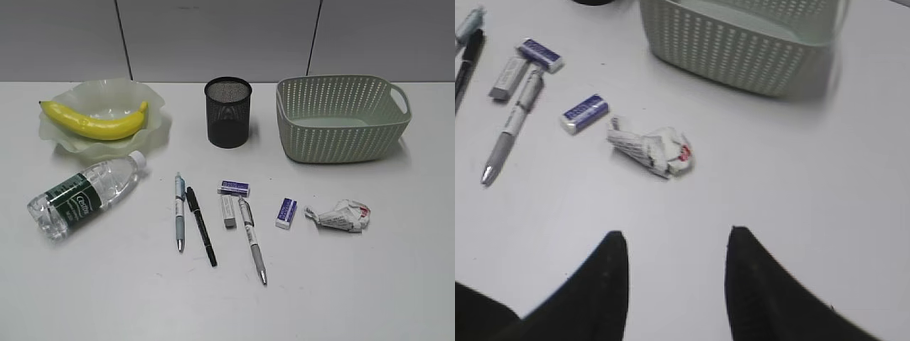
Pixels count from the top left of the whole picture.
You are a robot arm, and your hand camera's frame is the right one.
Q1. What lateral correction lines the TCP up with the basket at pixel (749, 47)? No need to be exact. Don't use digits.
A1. Seven centimetres to the right.

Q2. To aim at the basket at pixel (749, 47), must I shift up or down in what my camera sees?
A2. Up.

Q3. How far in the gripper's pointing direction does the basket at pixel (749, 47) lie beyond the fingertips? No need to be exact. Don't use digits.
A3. Thirty-one centimetres.

